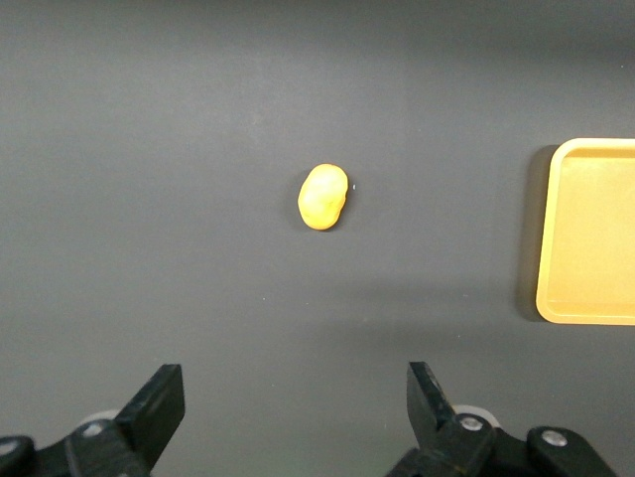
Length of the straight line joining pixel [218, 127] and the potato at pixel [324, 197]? Around 0.191 meters
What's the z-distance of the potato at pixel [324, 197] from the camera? Around 0.524 meters
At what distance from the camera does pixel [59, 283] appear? Around 0.606 meters
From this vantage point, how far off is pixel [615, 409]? Around 0.604 meters
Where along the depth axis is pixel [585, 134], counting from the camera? Around 0.540 meters
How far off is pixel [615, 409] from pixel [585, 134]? Around 0.432 meters
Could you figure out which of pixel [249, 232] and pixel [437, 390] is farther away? Pixel [249, 232]
